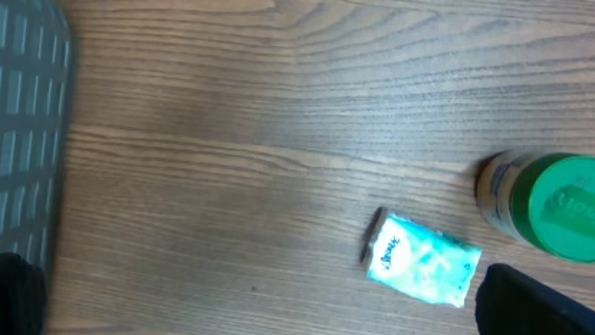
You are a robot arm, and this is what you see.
Which way should the end effector shift to line up with the teal packet at column 418, row 260, left or right? Answer in JSON.
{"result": "right"}
